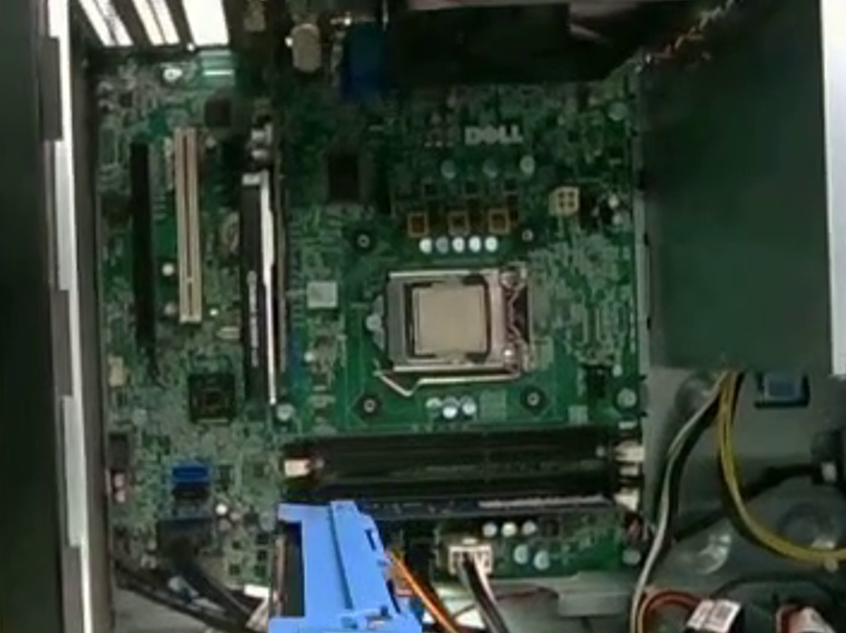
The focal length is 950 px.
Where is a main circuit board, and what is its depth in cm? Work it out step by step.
Location: (370, 269)
Endpoints: (104, 320), (636, 299)
Span in the image = √((636 - 104)² + (320 - 299)²) = 532 px
Real span ≈ 24.2 cm
Depth = focal length · real span / span in the image = 950 · 24.2 / 532 = 43.2 cm
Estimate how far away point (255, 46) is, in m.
0.418
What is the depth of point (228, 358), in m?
0.431
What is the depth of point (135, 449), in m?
0.429
